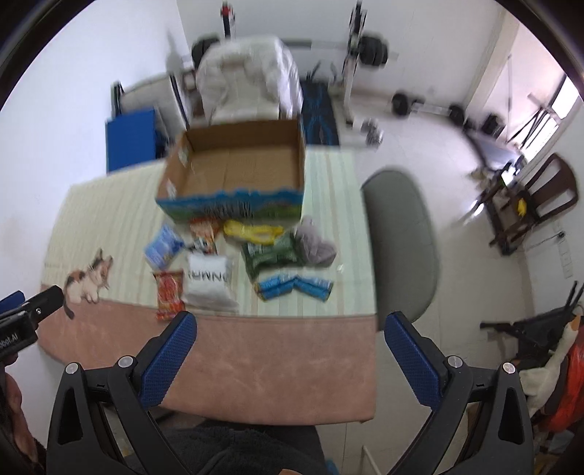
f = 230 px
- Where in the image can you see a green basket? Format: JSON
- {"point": null}
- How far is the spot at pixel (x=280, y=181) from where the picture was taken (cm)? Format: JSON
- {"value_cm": 61.0}
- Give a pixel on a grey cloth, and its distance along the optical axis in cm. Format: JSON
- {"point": [316, 245], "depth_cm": 53.1}
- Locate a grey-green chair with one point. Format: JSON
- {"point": [402, 241]}
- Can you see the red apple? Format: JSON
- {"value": false}
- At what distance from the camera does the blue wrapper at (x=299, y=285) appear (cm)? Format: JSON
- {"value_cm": 50.1}
